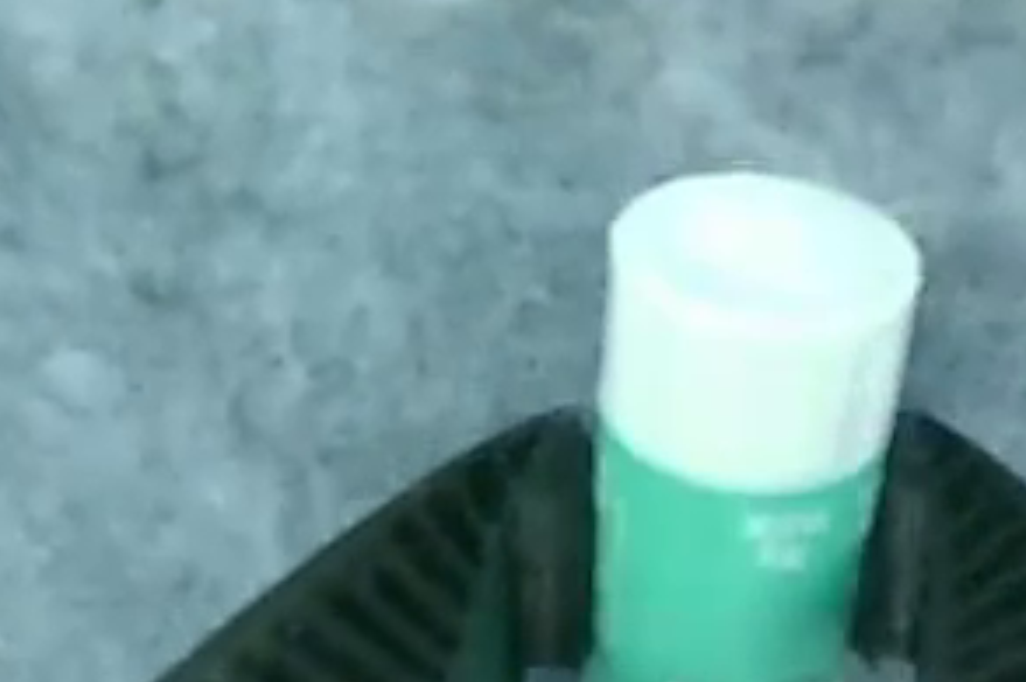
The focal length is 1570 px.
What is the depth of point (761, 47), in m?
0.104
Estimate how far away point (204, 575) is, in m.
0.125
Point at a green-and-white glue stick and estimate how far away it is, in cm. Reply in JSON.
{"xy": [754, 341], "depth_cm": 9.4}
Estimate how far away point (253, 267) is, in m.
0.112
